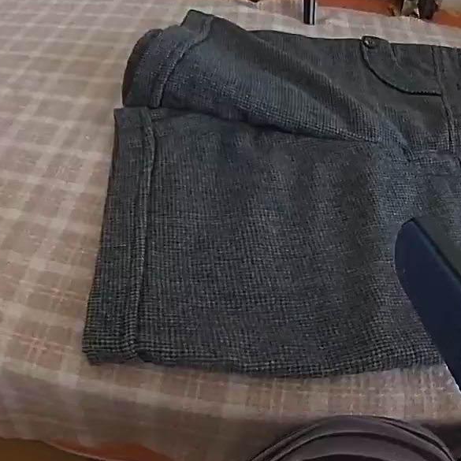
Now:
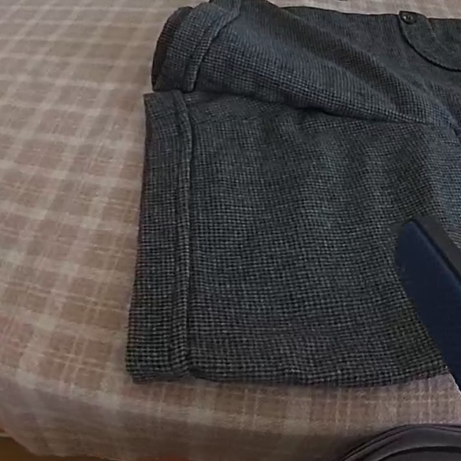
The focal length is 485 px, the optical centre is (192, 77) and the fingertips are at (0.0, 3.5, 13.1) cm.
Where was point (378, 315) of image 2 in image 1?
[314, 314]
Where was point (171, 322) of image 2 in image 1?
[124, 311]
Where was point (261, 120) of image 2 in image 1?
[219, 136]
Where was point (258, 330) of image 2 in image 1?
[201, 322]
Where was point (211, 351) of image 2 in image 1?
[158, 338]
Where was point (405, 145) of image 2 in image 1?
[353, 162]
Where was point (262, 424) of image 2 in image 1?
[203, 407]
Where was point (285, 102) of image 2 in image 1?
[243, 119]
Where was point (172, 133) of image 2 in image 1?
[136, 145]
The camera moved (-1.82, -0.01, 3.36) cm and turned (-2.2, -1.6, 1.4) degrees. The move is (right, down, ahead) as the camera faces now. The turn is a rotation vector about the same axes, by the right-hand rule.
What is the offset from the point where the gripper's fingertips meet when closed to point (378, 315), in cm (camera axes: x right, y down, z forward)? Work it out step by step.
Match in image 1: (314, 314)
Lens distortion: too large to triangulate
Estimated depth ≈ 22.6 cm
Right of the camera ≈ 10.1 cm
Down from the camera ≈ 12.9 cm
From the fingertips = (right, down, depth) - fingertips = (10.1, 12.9, 22.6) - (0.0, 3.5, 13.1) = (10.1, 9.4, 9.5) cm
Between the fingers? no
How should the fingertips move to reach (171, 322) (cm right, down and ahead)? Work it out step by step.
Match in image 1: (124, 311)
Lens distortion: large, but it mostly cancels out here
With the camera's turn undone = (124, 311) rotated by (2.2, 1.6, -1.4) degrees = (144, 289)
Parallax in y = 289 - 322 = -33 px
Pixels from centre = 289 - 77 = 212 px
Depth = (focal length × move down - pixels from centre × move ahead) / parallax = (485 × (-0.01) - 212 × 3.36) / (-33) = (-4.85 - 712.32) / (-33) = -717.17 / (-33) = 21.7 cm
Right of the camera ≈ -1.1 cm
Down from the camera ≈ 12.1 cm
From the fingertips = (right, down, depth) - fingertips = (-1.1, 12.1, 21.7) - (0.0, 3.5, 13.1) = (-1.1, 8.6, 8.6) cm
Between the fingers? no
